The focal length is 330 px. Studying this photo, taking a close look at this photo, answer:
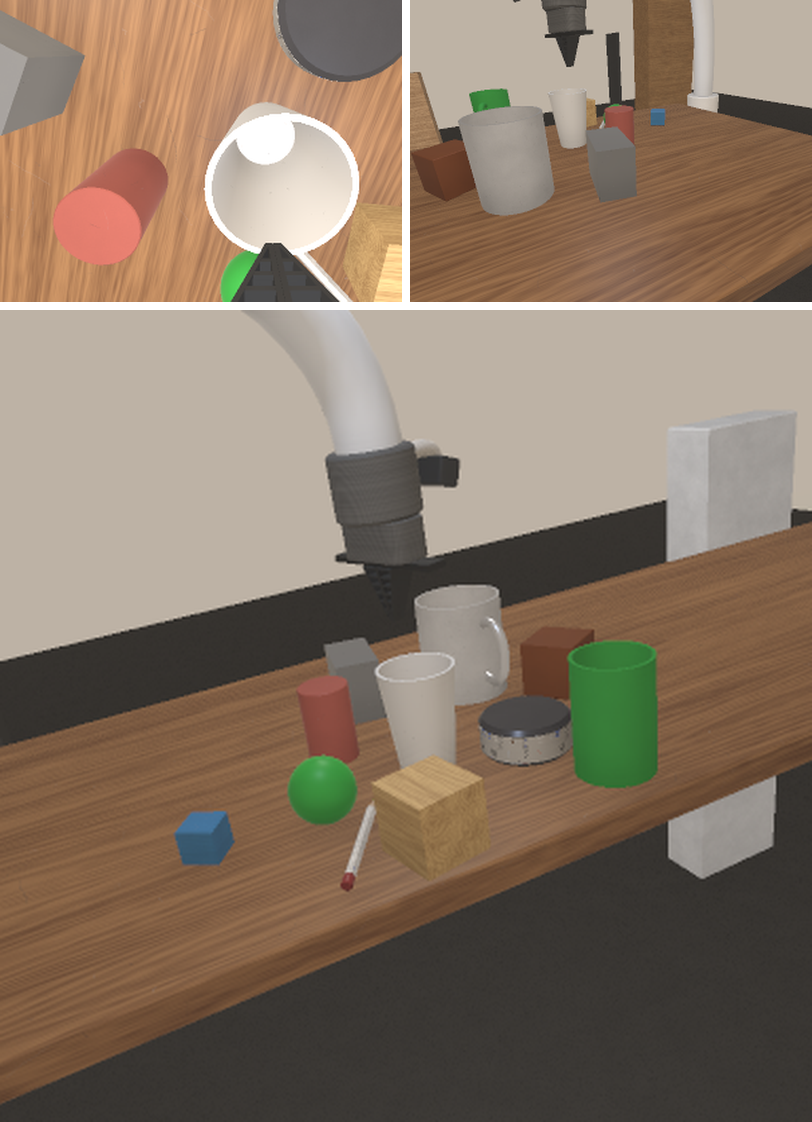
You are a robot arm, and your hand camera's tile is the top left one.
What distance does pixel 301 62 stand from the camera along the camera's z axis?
0.19 meters

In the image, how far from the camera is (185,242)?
0.27m

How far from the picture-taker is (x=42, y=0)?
9.17 inches

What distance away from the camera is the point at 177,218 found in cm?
26.8

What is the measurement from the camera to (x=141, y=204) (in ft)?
0.64

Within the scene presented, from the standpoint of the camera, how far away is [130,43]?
0.23m

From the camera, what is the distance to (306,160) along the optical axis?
205 millimetres

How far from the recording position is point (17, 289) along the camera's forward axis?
0.999 ft
